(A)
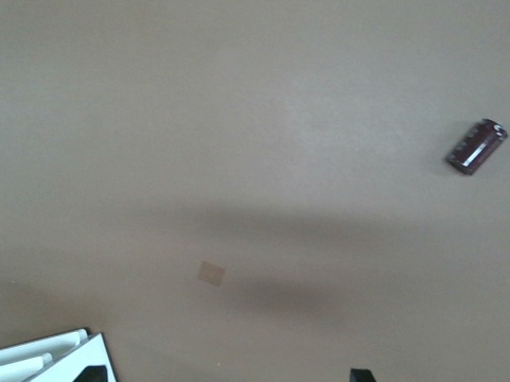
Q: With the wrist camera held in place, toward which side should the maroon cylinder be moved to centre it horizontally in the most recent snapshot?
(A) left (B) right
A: A
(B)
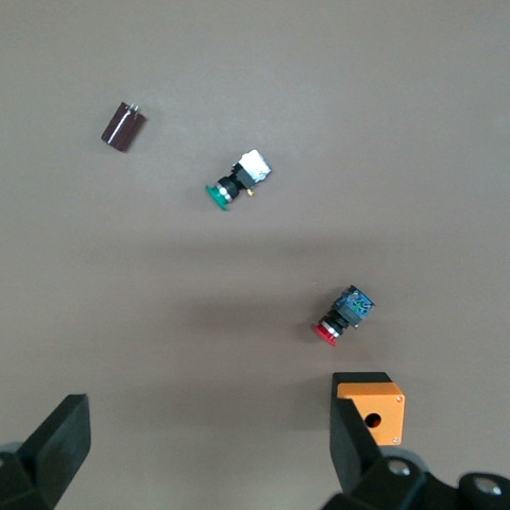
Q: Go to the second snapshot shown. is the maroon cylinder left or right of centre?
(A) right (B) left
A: B
